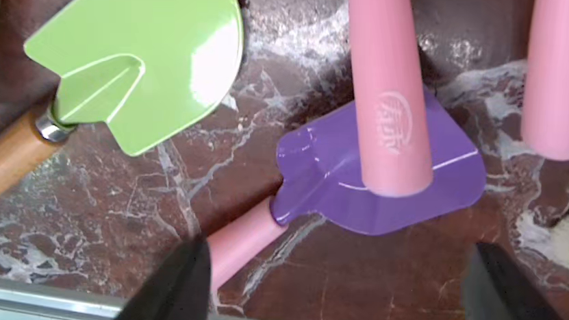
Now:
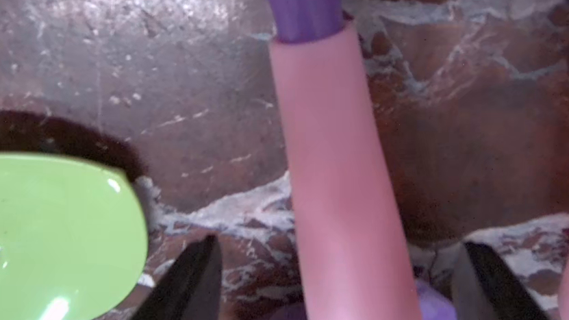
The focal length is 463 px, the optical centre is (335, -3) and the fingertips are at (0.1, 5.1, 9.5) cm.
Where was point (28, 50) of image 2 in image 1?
out of view
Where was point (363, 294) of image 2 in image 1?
[384, 41]
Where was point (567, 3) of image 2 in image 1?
out of view
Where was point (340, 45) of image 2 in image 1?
out of view
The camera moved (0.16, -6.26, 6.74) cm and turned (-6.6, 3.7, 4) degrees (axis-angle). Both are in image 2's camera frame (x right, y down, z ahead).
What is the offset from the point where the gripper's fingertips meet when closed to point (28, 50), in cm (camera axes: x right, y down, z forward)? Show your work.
In image 1: out of view, so can't triangulate
Depth by eye ≈ 11.0 cm
Right of the camera = (x − centre x) × depth / focal length = (28 − 335) × 11.0 / 463 = -7.3 cm
Down from the camera = (y − centre y) × depth / focal length = (50 − (-3)) × 11.0 / 463 = 1.3 cm
Offset = (right, down, depth) − fingertips = (-7.3, 1.3, 11.0) − (0.1, 5.1, 9.5) = (-7.4, -3.8, 1.5) cm
Between the fingers? no
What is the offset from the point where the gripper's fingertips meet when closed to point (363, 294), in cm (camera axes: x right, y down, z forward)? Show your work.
In image 1: (384, 41)
Lens distortion: small
With the camera's turn undone = (384, 41) rotated by (6.6, -3.7, -4) degrees = (355, -15)
Parallax in y = -15 − 294 = -309 px
Pixels from centre = -15 − (-3) = -12 px
Depth = (focal length × move down − pixels from centre × move ahead) / parallax = (463 × (-6.26) − (-12) × 6.74) / (-309) = (-2898.38 − (-80.88)) / (-309) = -2817.5 / (-309) = 9.1 cm
Right of the camera ≈ 0.6 cm
Down from the camera ≈ 5.5 cm
Offset = (right, down, depth) − fingertips = (0.6, 5.5, 9.1) − (0.1, 5.1, 9.5) = (0.5, 0.4, -0.4) cm
Between the fingers? yes
